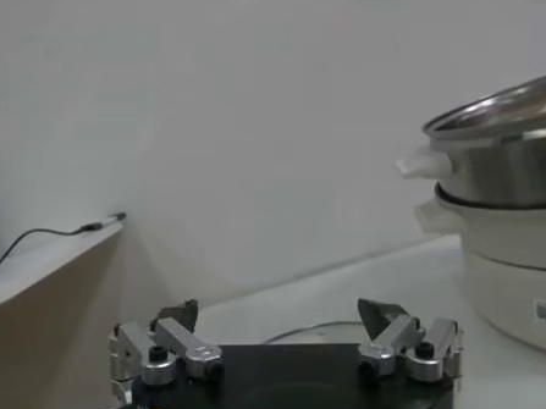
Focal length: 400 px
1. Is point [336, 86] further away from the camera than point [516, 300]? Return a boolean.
True
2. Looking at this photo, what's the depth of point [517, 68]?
Around 64.5 centimetres.
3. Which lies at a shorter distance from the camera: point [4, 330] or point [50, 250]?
Point [50, 250].
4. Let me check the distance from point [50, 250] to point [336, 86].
Around 52.8 centimetres.
